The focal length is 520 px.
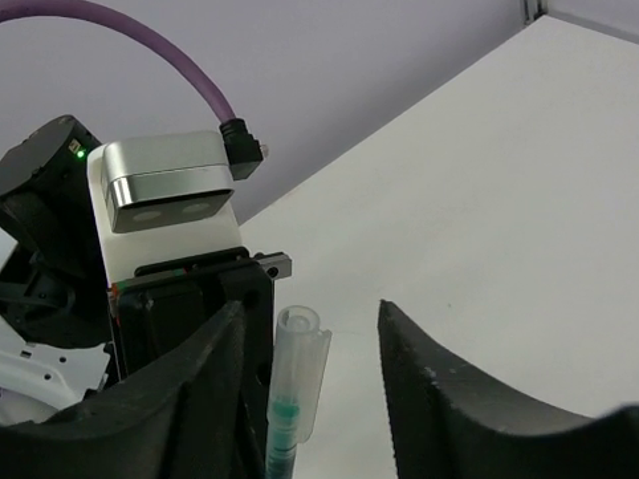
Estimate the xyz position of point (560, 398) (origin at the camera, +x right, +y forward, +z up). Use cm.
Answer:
(21.0, 45.1, -13.9)

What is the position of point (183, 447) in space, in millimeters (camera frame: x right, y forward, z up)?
(-20, 77, -31)

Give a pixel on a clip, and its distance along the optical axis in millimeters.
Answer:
(298,381), 145 millimeters

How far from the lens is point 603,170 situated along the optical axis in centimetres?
58.4

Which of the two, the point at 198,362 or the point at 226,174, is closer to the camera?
the point at 198,362

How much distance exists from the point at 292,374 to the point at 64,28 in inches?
23.21

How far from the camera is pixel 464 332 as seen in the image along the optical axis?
52.5 centimetres

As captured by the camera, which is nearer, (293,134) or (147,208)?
(147,208)

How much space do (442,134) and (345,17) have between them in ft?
0.699

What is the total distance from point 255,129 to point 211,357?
2.251 feet

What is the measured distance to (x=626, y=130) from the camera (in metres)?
0.607

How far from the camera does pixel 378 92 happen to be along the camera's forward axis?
0.821 m

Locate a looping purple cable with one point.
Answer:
[28, 7]

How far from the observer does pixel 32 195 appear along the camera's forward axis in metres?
0.245

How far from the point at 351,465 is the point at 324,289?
0.211 metres

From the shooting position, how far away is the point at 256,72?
714 mm

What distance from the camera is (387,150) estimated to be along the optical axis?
746mm

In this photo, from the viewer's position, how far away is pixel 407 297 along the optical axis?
577 mm

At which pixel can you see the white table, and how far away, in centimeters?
(583, 189), 57.8 centimeters

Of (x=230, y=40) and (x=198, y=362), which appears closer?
(x=198, y=362)
